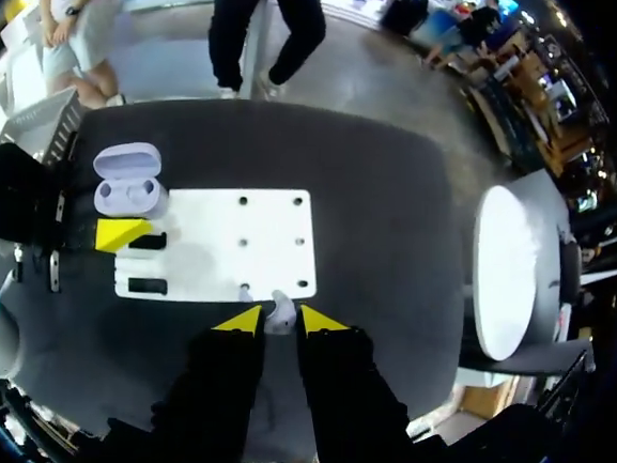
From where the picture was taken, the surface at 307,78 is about 49.2 inches away.
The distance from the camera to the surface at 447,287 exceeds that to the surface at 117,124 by 4.9 inches.
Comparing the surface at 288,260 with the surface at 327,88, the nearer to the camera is the surface at 288,260.
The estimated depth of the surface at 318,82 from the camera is 49.8 inches.
